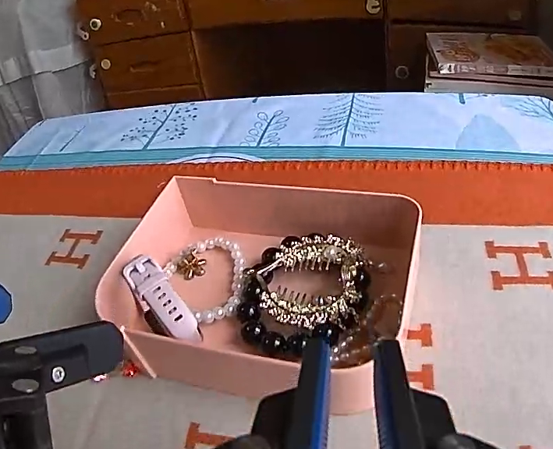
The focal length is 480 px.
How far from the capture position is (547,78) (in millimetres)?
724

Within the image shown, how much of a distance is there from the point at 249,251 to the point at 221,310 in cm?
6.2

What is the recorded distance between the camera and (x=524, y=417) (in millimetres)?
207

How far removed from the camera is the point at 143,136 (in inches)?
20.08

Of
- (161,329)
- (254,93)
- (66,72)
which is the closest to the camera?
(161,329)

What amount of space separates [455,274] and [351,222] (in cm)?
7.6

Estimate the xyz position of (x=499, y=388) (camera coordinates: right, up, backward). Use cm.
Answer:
(11.6, -8.8, -22.2)

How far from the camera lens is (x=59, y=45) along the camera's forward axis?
4.120ft

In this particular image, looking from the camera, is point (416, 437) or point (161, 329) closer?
point (416, 437)

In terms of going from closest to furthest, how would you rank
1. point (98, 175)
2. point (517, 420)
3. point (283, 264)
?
point (517, 420), point (283, 264), point (98, 175)

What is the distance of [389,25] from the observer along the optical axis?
100.4 centimetres

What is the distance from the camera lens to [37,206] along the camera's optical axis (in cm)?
44.2

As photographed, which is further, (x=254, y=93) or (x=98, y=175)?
(x=254, y=93)

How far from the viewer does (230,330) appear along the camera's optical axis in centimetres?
28.3

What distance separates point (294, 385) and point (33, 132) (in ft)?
1.788

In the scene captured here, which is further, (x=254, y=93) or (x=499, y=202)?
(x=254, y=93)

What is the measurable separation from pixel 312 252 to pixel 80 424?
0.182 metres

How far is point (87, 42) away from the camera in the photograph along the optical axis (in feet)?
4.361

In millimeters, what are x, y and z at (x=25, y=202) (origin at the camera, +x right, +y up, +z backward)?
(-267, 23, -454)

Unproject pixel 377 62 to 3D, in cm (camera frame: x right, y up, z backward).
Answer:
(29.4, 49.2, -136.4)

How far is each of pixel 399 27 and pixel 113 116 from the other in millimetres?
716

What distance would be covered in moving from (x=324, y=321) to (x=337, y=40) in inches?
49.12

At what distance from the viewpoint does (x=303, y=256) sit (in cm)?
30.1
